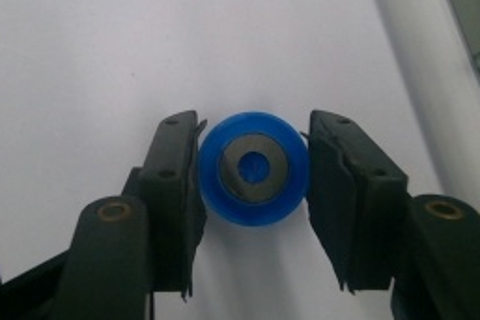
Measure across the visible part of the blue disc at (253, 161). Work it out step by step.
Real size: about 2.5 cm
Opposite edges: (253, 113), (253, 225)
Size in pixels = 225 - 113 = 112 px
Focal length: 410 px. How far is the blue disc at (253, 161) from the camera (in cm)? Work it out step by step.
Depth = focal length * real size / size in pixels = 410 * 2.5 / 112 = 9.2 cm
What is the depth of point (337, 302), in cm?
11.1
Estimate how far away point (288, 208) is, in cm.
9.0
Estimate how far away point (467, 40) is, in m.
0.12
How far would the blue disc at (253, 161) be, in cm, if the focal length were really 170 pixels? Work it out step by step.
Depth = focal length * real size / size in pixels = 170 * 2.5 / 112 = 3.8 cm
